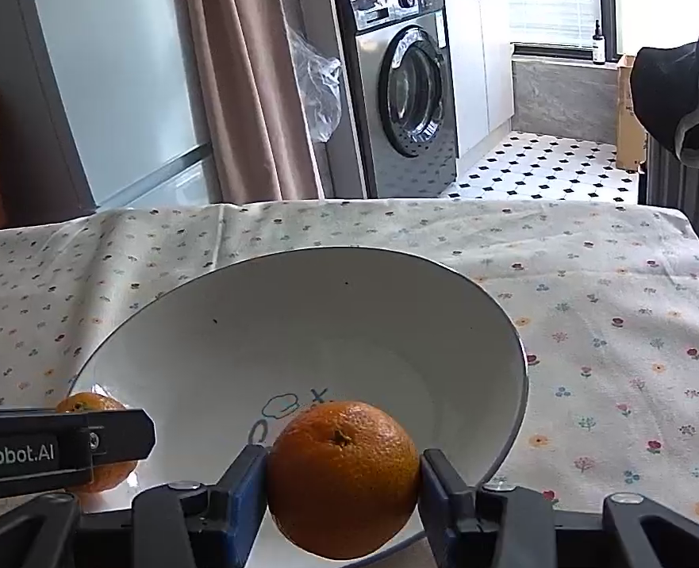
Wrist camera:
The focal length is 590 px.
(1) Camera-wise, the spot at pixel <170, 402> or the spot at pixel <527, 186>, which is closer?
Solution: The spot at pixel <170, 402>
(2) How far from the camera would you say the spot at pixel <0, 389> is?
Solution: 32.7 centimetres
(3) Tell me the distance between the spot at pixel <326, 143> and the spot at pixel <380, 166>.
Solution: 20.5 centimetres
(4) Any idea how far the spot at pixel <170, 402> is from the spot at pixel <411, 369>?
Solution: 12.0 centimetres
